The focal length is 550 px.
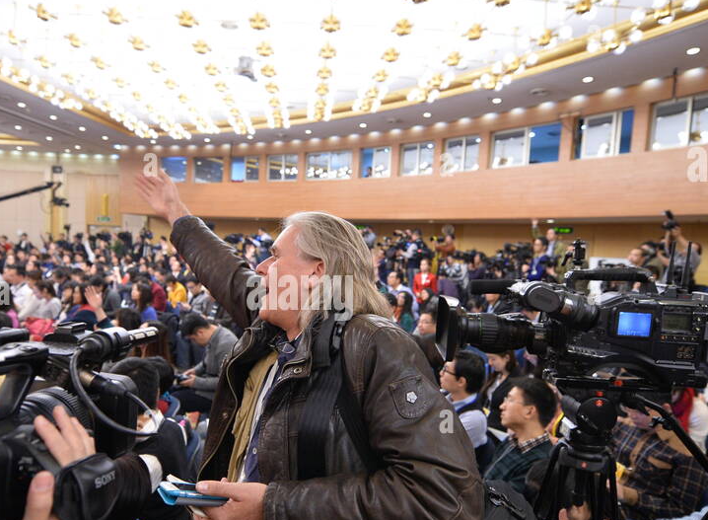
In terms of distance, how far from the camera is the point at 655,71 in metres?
10.5

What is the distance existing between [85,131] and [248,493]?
1819cm

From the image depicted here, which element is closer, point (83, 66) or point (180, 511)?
point (180, 511)

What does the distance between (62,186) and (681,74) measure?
20548 mm

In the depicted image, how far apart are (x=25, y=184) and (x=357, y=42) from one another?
1743cm

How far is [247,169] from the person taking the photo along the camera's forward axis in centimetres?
2004

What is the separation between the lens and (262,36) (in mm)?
10004

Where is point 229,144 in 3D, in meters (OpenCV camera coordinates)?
(-4.30, -3.73, 19.05)

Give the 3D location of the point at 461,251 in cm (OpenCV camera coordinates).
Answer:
(275, -11, 1520)

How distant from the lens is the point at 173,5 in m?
8.88

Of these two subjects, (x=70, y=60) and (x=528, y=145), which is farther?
(x=528, y=145)

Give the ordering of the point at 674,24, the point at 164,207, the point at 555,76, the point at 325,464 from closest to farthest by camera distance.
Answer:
the point at 325,464 → the point at 164,207 → the point at 674,24 → the point at 555,76

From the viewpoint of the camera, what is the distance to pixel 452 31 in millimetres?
9583

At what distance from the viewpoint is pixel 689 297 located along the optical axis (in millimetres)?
1881

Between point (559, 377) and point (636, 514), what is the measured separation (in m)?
1.27

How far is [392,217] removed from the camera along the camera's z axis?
1606 centimetres

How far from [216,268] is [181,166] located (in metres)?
20.5

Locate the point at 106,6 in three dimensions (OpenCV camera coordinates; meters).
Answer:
(-3.91, -3.86, 8.93)

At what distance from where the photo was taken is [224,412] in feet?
4.37

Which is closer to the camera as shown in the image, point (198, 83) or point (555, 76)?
point (555, 76)

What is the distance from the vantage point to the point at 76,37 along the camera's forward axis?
880 centimetres

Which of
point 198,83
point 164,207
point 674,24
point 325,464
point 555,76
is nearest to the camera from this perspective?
point 325,464

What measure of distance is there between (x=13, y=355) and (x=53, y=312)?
6.03 metres
